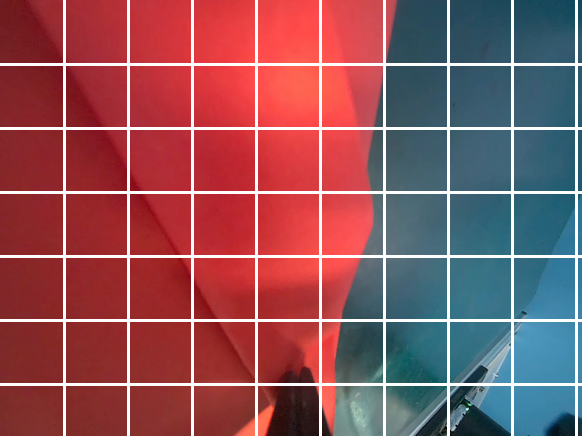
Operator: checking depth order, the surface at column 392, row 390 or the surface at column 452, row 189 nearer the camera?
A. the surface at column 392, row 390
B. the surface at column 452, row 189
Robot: B. the surface at column 452, row 189
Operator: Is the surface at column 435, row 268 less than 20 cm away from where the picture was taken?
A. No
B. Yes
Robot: B. Yes
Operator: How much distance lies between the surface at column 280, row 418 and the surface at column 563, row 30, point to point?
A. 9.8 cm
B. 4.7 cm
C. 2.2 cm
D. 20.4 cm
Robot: D. 20.4 cm
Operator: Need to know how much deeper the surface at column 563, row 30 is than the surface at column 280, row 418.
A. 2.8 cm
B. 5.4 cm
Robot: B. 5.4 cm
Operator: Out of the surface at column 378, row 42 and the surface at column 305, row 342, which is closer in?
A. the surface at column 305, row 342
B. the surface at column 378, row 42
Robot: B. the surface at column 378, row 42
